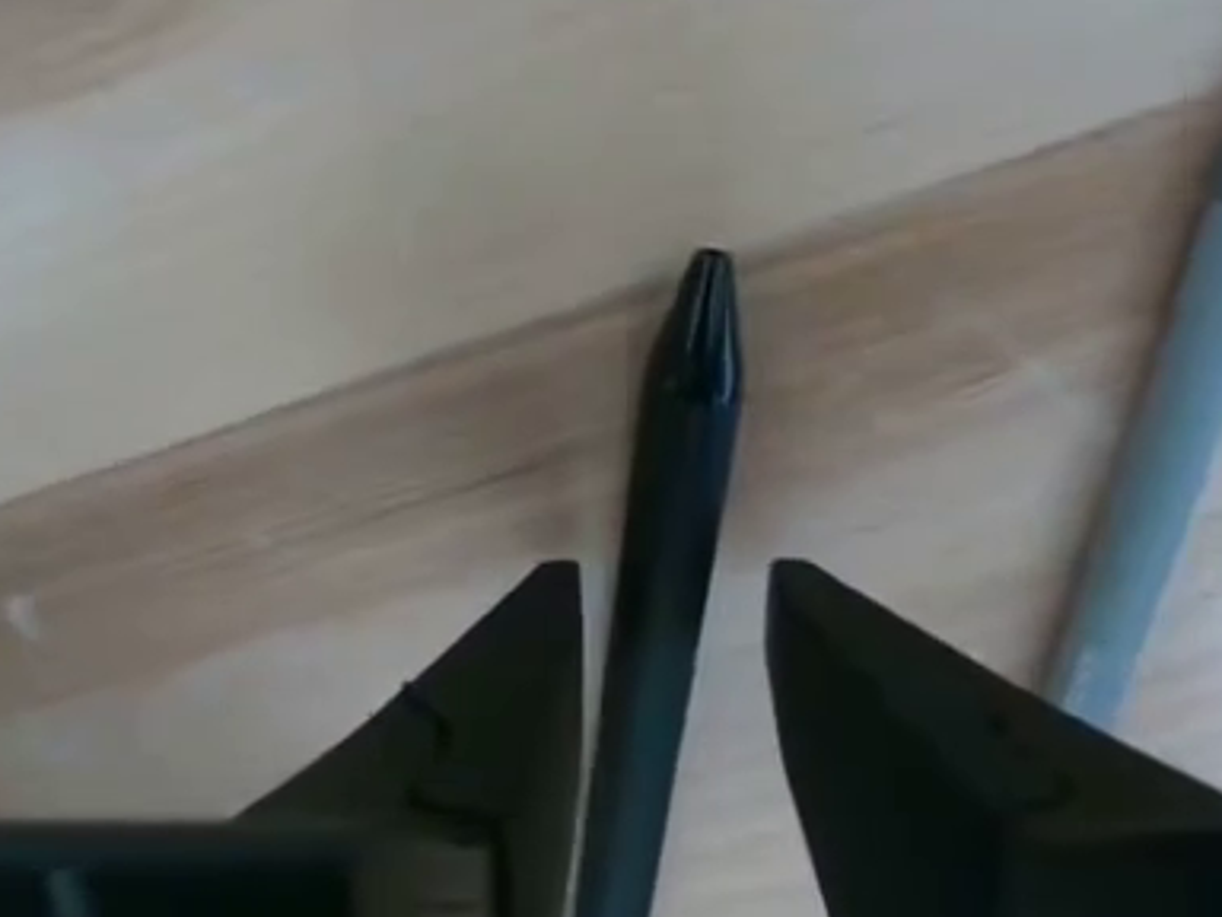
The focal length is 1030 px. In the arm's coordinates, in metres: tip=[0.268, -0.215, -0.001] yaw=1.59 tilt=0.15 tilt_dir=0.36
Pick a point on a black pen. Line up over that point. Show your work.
Black pen: pixel (666, 539)
Going straight down, the gripper lands at: (676, 596)
Gap right in the image ≈ -0.001 m
Gap up in the image ≈ 0.007 m
Image right, in the arm's axes = (cos(yaw), sin(yaw)) = (cos(1.59), sin(1.59)) = (-0.019, 1.000)
Image up, in the arm's axes = (-sin(yaw), cos(yaw)) = (-1.000, -0.019)
Move = gap right × image right + gap up × image up = -0.001 × (-0.019, 1.000) + 0.007 × (-1.000, -0.019) = (-0.007, -0.001) m
Goal = tip + move = (0.268, -0.215) + (-0.007, -0.001) = (0.261, -0.216) m
Distance to move = √((-0.007)² + (-0.001)²) = 0.007 m
Already lined up (within 0.02 m)? 0.007 < 0.02, so yes
